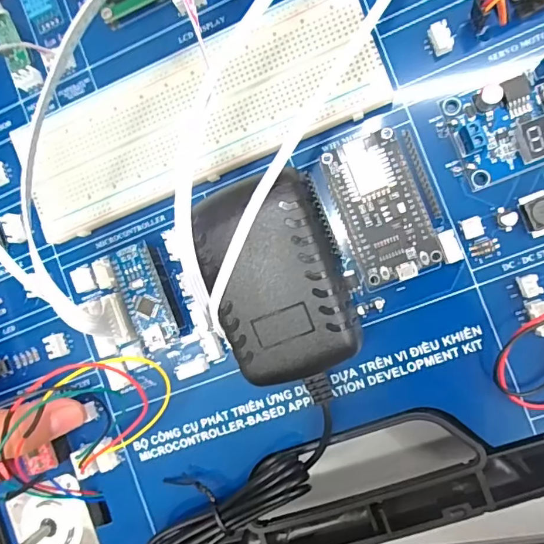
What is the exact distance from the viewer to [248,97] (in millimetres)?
196

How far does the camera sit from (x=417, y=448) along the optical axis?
0.231 meters

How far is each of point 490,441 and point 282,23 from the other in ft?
0.628

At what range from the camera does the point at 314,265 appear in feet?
0.549

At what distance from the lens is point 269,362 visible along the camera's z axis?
0.568 feet

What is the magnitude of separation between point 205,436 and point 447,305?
122mm

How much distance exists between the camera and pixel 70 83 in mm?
218

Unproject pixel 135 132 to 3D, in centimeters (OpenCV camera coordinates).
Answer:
(-5.9, -6.1, 20.5)

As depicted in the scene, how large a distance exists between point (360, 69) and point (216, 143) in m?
0.066

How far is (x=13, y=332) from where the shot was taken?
0.755 feet

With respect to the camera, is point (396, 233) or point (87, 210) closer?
point (396, 233)

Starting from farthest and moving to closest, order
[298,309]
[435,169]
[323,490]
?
1. [323,490]
2. [435,169]
3. [298,309]

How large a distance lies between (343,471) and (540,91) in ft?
0.641

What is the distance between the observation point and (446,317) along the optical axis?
192 mm

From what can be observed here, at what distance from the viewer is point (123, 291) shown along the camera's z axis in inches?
8.03

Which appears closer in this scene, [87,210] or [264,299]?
[264,299]

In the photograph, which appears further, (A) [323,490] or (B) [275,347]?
(A) [323,490]

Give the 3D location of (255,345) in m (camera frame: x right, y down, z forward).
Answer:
(-0.006, 0.027, 0.173)

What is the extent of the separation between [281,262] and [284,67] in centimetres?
8.6

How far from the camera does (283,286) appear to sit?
16.7cm

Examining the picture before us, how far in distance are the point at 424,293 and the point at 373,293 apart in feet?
0.069

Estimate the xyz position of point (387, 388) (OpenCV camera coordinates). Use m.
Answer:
(0.049, 0.050, 0.197)

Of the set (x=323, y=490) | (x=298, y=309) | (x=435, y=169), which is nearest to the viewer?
(x=298, y=309)
